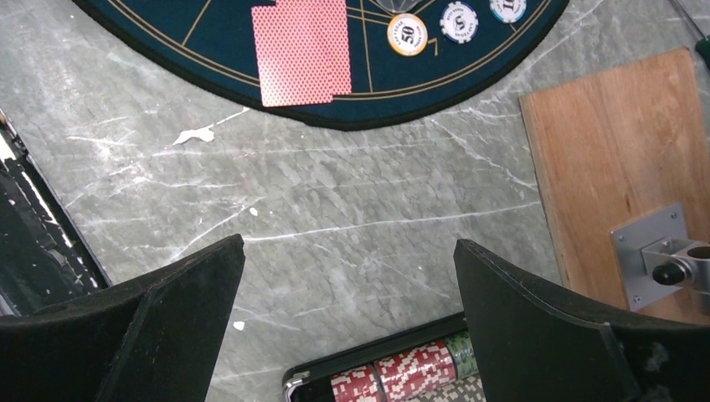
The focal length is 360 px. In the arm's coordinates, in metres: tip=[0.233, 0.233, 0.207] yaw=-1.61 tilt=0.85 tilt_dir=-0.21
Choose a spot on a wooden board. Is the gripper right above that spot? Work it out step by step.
Wooden board: pixel (614, 125)
Spot straight below the gripper: (315, 211)
Offset right in the picture ≈ 0.326 m
Offset up in the picture ≈ 0.092 m
Picture right, in the arm's axes = (cos(yaw), sin(yaw)) = (cos(-1.61), sin(-1.61)) = (-0.039, -0.999)
Picture up, in the arm's axes = (-sin(yaw), cos(yaw)) = (0.999, -0.039)
Move = offset right * picture right + offset up * picture up = 0.326 * (-0.039, -0.999) + 0.092 * (0.999, -0.039) = (0.079, -0.329) m
New position = tip + move = (0.233, 0.233) + (0.079, -0.329) = (0.312, -0.096) m
Length of the move = sqrt(0.079^2 + (-0.329)^2) = 0.338 m
Lined up (within 0.02 m)? 0.338 >= 0.02, so no
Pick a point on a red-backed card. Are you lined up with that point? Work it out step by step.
Red-backed card: pixel (294, 64)
Spot straight below the gripper: (315, 211)
Offset right in the picture ≈ -0.019 m
Offset up in the picture ≈ 0.133 m
Picture right, in the arm's axes = (cos(yaw), sin(yaw)) = (cos(-1.61), sin(-1.61)) = (-0.039, -0.999)
Picture up, in the arm's axes = (-sin(yaw), cos(yaw)) = (0.999, -0.039)
Move = offset right * picture right + offset up * picture up = -0.019 * (-0.039, -0.999) + 0.133 * (0.999, -0.039) = (0.134, 0.014) m
New position = tip + move = (0.233, 0.233) + (0.134, 0.014) = (0.367, 0.247) m
Length of the move = sqrt(0.134^2 + 0.014^2) = 0.135 m
Lined up (within 0.02 m)? 0.135 >= 0.02, so no
